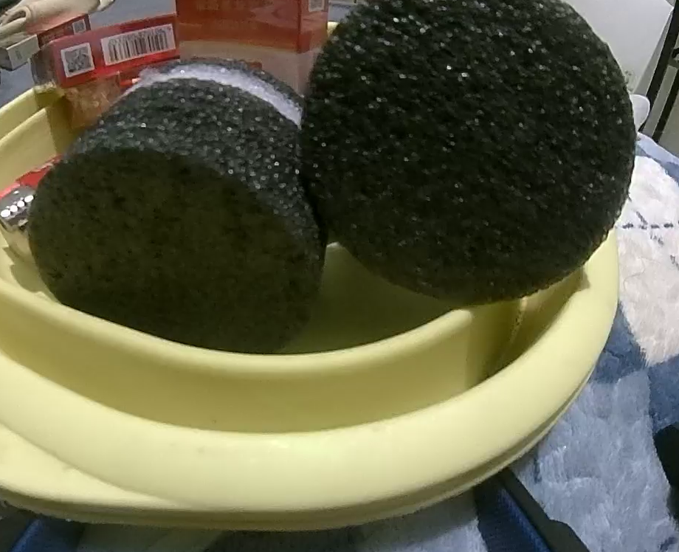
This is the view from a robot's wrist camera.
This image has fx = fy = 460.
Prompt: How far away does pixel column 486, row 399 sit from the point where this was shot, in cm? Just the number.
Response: 7.0

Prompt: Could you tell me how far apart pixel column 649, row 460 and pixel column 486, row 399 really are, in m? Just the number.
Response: 0.083

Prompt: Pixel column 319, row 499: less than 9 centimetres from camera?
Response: yes

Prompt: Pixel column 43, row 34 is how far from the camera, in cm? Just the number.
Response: 28.7

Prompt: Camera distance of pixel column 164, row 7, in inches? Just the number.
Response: 15.0

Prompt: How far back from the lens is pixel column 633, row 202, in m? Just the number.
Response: 0.188

